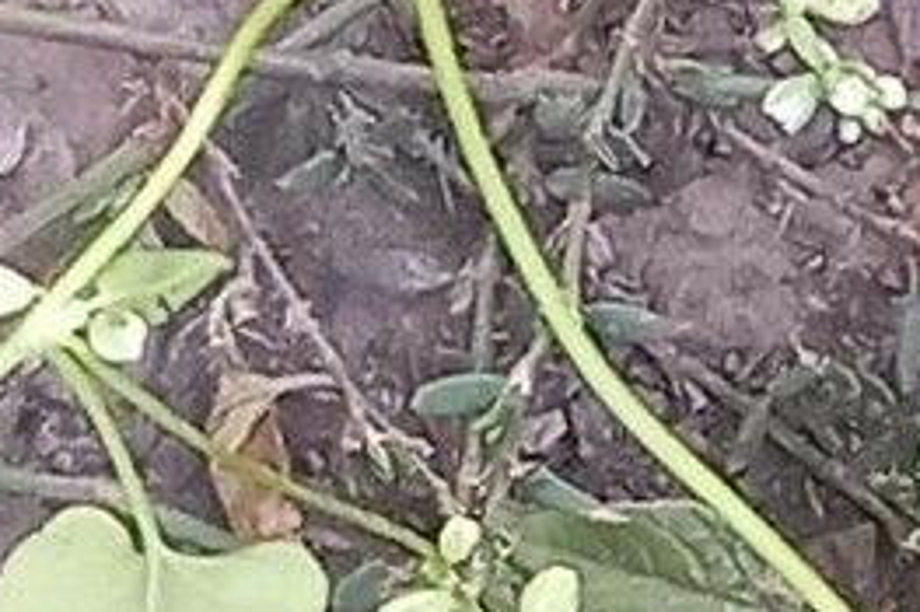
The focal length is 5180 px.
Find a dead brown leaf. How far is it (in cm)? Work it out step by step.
Position in the image: (257, 449)
Opposite edges: (239, 368), (260, 540)
Span in the image = √((260 − 239)² + (540 − 368)²) = 173 px
Real span ≈ 1.2 cm
Distance from the camera = focal length × real span ÷ span in the image = 5180 × 1.2 ÷ 173 = 35.9 cm
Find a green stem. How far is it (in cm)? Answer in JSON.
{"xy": [547, 281], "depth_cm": 29.2}
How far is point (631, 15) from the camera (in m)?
0.355
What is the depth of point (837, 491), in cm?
35.7
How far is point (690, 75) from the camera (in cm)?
35.3
